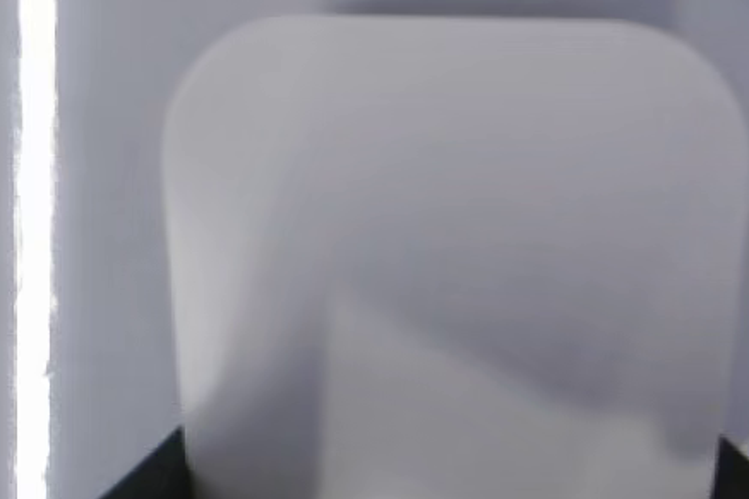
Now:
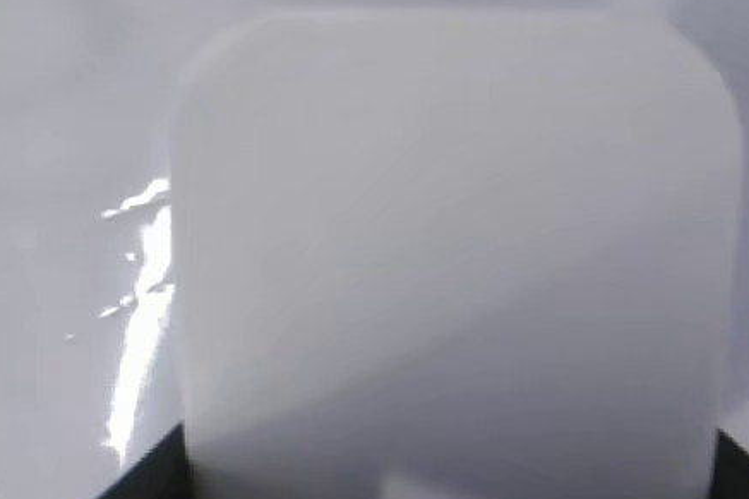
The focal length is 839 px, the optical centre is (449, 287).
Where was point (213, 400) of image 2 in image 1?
moved
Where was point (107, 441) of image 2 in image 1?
out of view
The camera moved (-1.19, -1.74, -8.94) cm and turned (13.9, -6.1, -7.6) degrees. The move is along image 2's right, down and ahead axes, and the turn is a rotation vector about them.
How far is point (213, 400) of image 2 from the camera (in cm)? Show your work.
Same point in image 1: it moved, so can't triangulate
Depth by eye ≈ 9.7 cm
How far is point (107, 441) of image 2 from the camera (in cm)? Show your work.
Same point in image 1: out of view, so can't triangulate
Depth by eye ≈ 23.8 cm
